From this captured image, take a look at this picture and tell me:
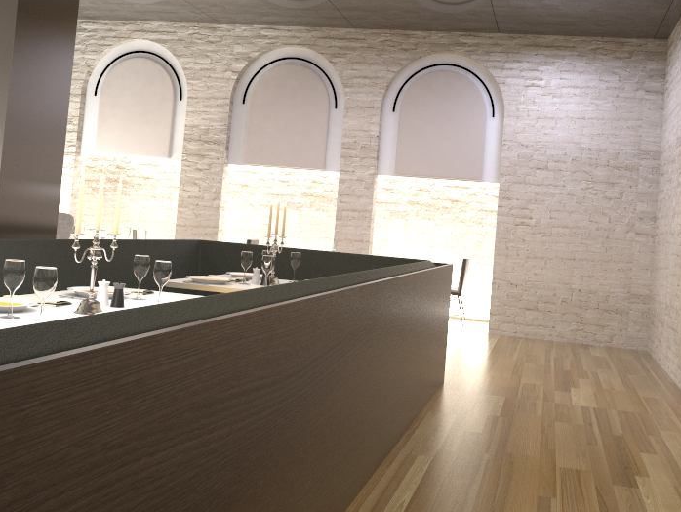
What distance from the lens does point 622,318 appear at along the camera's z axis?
1066 centimetres

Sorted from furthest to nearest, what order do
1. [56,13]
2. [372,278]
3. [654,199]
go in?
[654,199] > [56,13] > [372,278]

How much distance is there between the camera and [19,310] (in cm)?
374

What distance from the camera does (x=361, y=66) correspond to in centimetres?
1139

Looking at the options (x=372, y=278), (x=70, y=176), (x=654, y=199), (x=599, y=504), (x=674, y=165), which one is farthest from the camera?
(x=70, y=176)

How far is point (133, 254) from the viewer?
641cm

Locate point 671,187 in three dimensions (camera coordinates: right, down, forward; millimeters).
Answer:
(3622, -749, 9299)

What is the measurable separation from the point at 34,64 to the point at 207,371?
14.0 feet

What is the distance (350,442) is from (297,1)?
7485mm

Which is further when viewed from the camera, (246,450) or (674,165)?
(674,165)

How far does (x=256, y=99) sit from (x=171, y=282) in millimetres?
6402

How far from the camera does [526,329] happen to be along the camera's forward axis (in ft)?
35.9

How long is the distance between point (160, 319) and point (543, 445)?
3.73m

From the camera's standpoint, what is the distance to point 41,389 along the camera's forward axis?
144 cm

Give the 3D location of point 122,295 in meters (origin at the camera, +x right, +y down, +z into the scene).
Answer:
(-1.04, 0.18, 4.19)

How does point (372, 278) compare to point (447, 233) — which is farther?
point (447, 233)

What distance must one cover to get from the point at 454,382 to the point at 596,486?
278 cm

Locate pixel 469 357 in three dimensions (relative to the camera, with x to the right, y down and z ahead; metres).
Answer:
(1.31, 1.02, 8.84)

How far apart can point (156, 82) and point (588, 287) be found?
21.4ft

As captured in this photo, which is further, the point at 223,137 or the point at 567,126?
the point at 223,137

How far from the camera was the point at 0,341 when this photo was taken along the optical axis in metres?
1.58

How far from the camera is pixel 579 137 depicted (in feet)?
35.2

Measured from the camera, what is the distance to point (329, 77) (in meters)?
11.6
